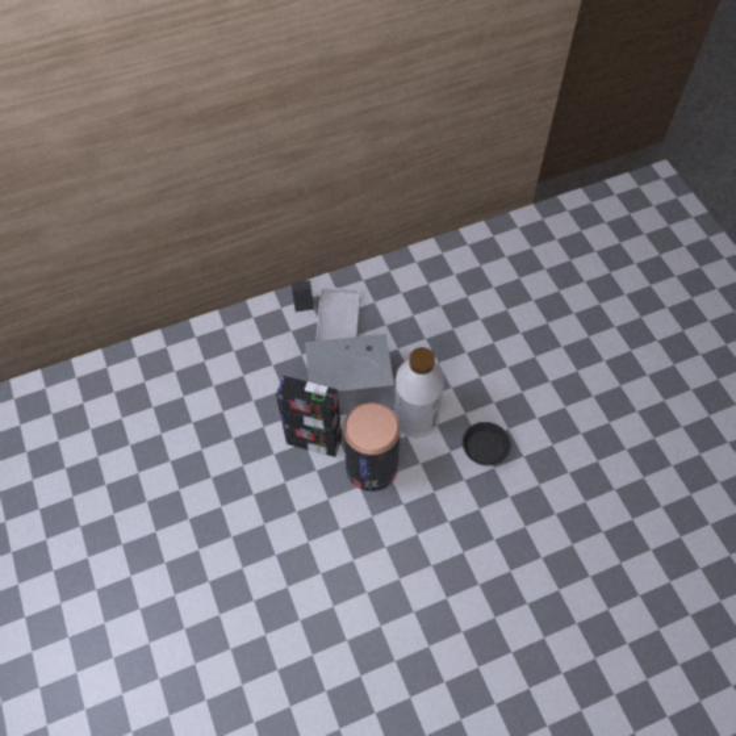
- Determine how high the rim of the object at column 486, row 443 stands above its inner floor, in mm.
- About 11 millimetres
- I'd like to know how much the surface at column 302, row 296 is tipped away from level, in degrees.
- About 89 degrees
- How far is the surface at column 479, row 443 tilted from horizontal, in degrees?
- About 0 degrees
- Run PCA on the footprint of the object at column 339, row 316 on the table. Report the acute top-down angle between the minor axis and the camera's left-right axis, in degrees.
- About 4 degrees
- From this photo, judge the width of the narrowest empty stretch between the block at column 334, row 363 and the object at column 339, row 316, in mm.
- About 18 millimetres
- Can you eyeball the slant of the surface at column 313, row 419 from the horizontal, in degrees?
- About 90 degrees
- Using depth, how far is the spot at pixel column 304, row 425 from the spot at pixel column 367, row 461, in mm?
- About 99 millimetres
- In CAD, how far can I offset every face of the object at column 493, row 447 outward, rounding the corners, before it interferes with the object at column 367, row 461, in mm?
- About 85 millimetres
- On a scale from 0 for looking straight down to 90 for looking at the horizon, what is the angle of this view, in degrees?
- About 30 degrees
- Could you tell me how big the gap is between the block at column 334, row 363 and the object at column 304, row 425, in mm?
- About 20 millimetres
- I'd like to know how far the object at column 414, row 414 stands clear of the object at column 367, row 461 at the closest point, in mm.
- About 31 millimetres
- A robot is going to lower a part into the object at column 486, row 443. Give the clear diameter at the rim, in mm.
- About 59 millimetres
